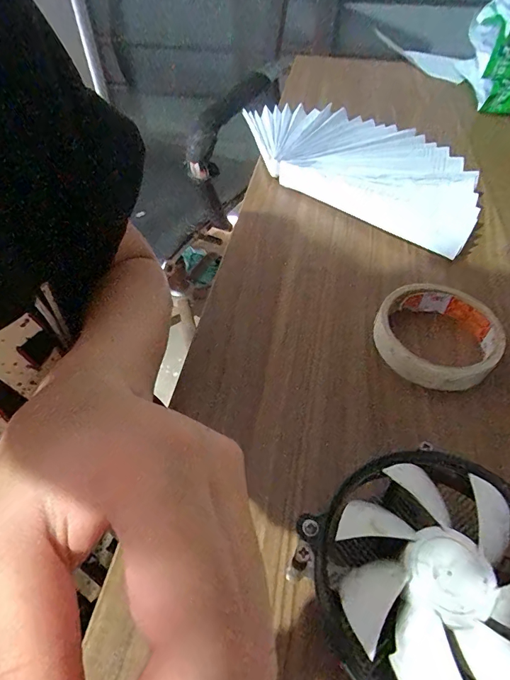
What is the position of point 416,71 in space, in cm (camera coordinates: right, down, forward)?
(31.1, -51.9, 76.6)

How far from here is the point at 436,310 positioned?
1.065ft

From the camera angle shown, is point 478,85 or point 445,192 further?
point 478,85

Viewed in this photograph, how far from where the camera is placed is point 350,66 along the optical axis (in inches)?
35.64

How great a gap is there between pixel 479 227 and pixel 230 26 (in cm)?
85.1

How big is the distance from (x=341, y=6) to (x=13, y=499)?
5.032 feet

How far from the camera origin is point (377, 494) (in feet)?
0.561

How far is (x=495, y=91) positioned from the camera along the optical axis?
628 millimetres

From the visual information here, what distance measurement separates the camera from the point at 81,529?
9.6 centimetres

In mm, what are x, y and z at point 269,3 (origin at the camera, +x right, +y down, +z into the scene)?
(31, -709, 836)

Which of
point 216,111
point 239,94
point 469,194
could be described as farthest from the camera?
point 216,111

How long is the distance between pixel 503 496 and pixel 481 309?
18.0 centimetres

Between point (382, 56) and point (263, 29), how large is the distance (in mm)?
266

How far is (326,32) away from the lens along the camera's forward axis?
46.62 inches

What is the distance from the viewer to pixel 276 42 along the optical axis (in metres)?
0.852

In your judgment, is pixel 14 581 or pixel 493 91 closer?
pixel 14 581

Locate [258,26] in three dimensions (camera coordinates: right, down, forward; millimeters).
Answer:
(9, -689, 873)

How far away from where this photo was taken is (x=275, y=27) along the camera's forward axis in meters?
0.845

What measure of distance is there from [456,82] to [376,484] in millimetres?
876

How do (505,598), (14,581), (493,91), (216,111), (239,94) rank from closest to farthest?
(14,581)
(505,598)
(493,91)
(239,94)
(216,111)

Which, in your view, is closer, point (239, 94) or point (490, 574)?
point (490, 574)

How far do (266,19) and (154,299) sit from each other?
863 millimetres

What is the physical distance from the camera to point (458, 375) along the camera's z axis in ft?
0.858
